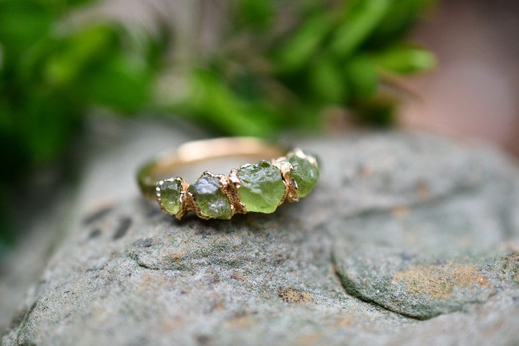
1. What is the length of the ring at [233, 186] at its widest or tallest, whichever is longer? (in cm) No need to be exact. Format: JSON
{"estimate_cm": 2}
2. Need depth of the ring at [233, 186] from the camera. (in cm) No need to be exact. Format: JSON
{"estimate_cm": 7}
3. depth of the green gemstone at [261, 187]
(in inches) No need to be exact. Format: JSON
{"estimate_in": 3}
